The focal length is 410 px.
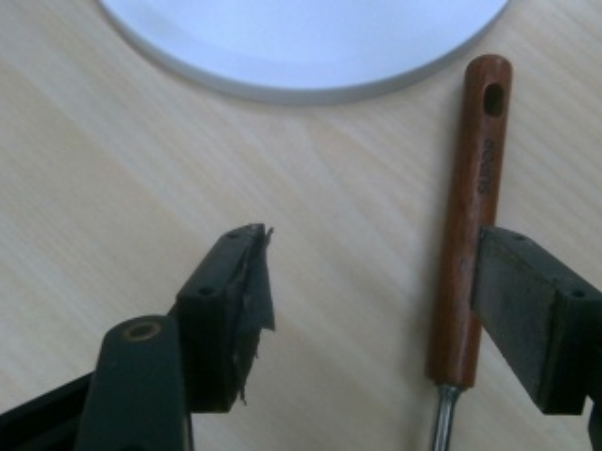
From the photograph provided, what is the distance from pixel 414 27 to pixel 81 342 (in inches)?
7.12

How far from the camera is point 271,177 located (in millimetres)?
167

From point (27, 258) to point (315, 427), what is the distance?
0.130 metres

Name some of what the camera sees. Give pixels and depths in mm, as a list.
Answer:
- table (47,170): 173 mm

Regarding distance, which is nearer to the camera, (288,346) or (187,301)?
(187,301)

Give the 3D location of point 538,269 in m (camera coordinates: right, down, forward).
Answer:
(0.045, 0.008, 0.074)

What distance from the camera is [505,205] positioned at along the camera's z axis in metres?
0.159

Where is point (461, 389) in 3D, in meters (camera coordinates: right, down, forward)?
(0.056, 0.057, 0.138)

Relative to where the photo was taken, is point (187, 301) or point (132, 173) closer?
point (187, 301)

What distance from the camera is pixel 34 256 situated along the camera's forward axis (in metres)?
0.168

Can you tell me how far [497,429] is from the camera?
0.486 feet

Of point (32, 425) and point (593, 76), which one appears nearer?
point (32, 425)

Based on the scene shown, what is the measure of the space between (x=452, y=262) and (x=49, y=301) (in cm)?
15.4

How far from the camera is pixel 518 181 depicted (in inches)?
6.32

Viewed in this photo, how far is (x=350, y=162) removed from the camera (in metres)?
0.165

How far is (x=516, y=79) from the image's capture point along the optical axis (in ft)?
0.546

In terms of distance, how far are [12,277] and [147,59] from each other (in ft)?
0.337

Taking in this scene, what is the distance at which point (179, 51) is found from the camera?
166 mm
